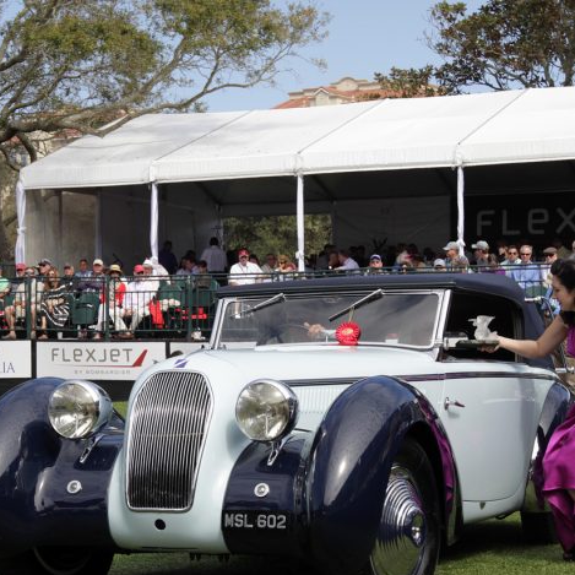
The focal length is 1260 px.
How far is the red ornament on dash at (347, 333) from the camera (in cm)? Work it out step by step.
Edges: (334, 333), (361, 333)
Physical size ~ 15.6 cm
Size in pixels = 361 - 334 = 27 px
Depth = focal length * physical size / size in pixels = 1260 * 15.6 / 27 = 728.0 cm
